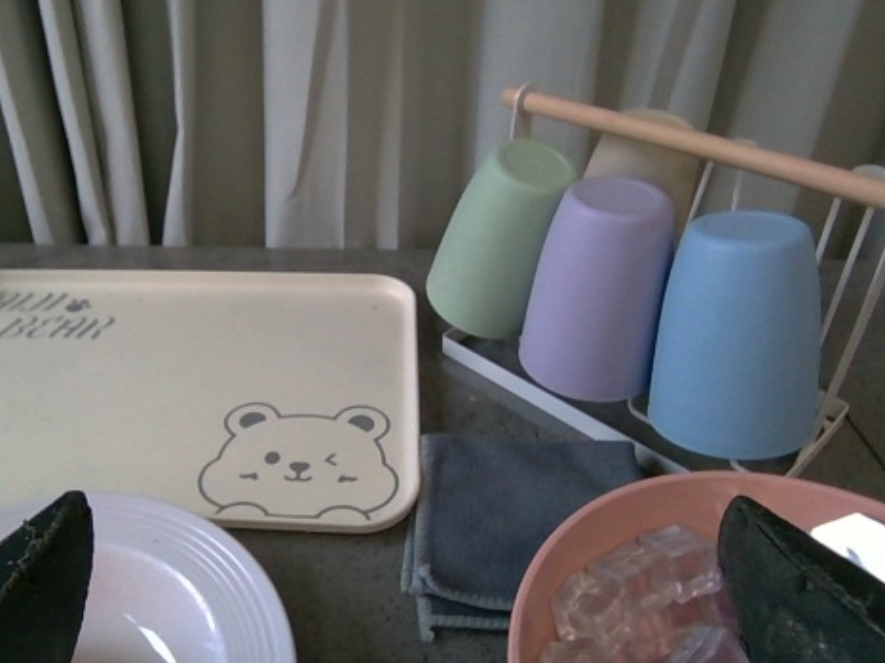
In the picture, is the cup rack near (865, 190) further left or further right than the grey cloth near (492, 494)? right
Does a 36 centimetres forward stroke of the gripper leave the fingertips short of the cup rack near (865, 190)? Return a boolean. False
